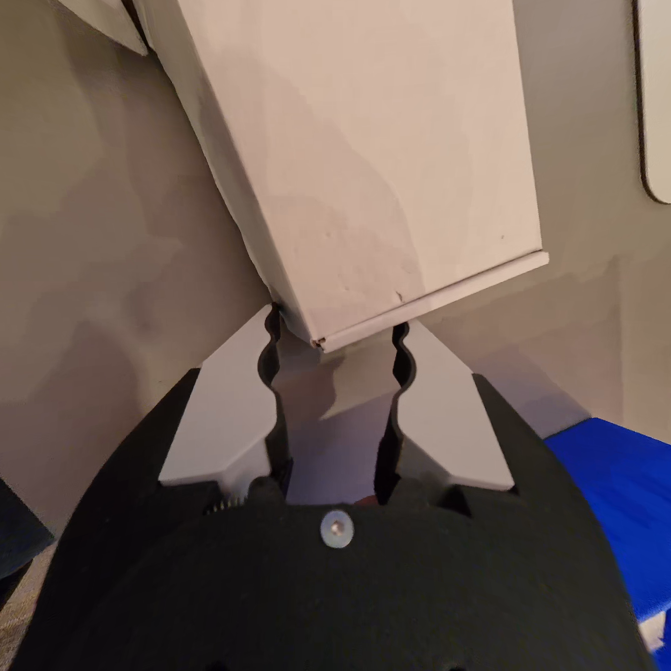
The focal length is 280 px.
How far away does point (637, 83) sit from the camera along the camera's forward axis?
0.17m

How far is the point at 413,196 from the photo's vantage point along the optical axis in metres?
0.10

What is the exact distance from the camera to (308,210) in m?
0.10

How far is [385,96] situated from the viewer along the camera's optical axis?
0.304 ft

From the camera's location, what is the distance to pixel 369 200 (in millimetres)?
100

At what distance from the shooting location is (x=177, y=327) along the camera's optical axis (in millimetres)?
149

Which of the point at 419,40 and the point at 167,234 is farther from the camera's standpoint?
the point at 167,234

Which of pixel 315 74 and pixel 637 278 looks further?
pixel 637 278

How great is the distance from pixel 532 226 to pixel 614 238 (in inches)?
5.20

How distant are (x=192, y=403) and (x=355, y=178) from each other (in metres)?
0.09

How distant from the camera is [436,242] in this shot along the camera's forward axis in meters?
0.11

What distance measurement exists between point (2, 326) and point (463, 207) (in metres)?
0.21

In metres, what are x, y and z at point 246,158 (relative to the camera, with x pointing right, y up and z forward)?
(-0.028, 0.056, 0.089)

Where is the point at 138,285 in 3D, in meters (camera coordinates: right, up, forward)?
(-0.099, 0.025, 0.141)

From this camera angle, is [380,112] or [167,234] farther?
[167,234]

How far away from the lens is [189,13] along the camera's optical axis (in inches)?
3.05

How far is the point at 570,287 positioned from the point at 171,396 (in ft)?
0.79
